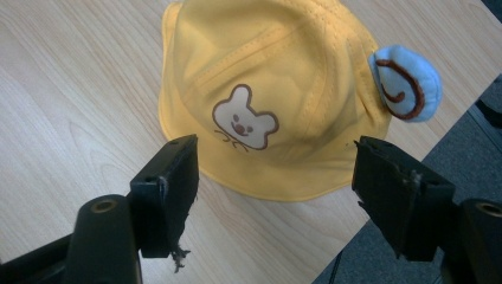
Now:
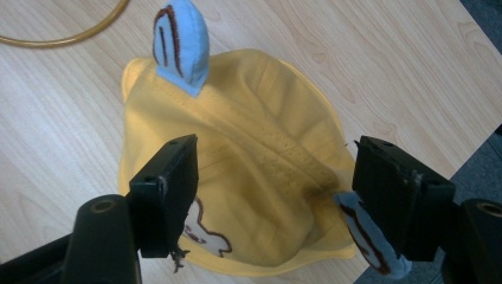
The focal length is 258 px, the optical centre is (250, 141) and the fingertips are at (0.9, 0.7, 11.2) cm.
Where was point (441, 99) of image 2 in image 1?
[443, 51]
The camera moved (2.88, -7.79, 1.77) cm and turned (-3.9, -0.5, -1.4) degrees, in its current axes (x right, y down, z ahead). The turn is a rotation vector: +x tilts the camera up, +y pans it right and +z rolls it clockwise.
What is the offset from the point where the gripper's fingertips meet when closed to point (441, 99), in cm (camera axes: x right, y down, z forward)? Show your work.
Same point in image 1: (443, 51)
Lens distortion: small
With the camera's turn undone = (443, 51) rotated by (3.9, 0.5, 1.4) degrees = (454, 35)
Parallax in y = 35 - 99 = -64 px
Pixels from centre = 35 - 141 = -106 px
Depth = (focal length · move down - pixels from centre · move ahead) / parallax = (258 · (-7.79) - (-106) · 1.77) / (-64) = (-2009.82 - (-187.62)) / (-64) = -1822.2 / (-64) = 28.5 cm
Right of the camera ≈ 21.3 cm
Down from the camera ≈ -4.6 cm
From the fingertips = (right, down, depth) - fingertips = (21.3, -4.6, 28.5) - (0.9, 0.7, 11.2) = (20.4, -5.3, 17.3) cm
Would the fingertips close on that exact spot? no
